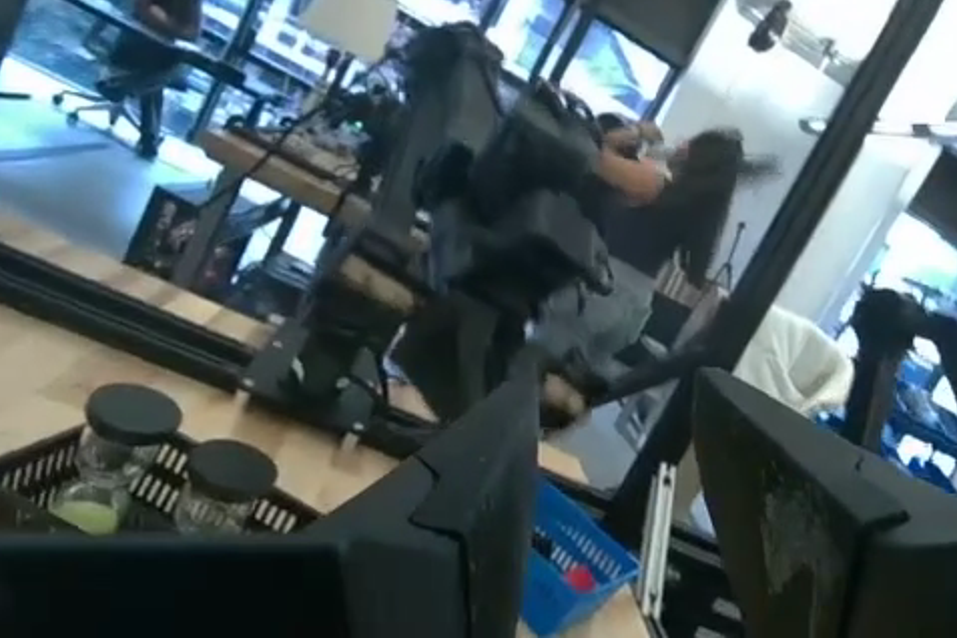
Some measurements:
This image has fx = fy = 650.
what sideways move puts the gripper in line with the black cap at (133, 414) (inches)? left by 9.6
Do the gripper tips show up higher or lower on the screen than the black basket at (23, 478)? higher
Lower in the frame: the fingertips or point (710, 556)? point (710, 556)
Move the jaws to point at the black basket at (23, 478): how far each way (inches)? left by 11.8; down by 6.3
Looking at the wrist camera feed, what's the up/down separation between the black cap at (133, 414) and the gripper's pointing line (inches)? down by 5.1
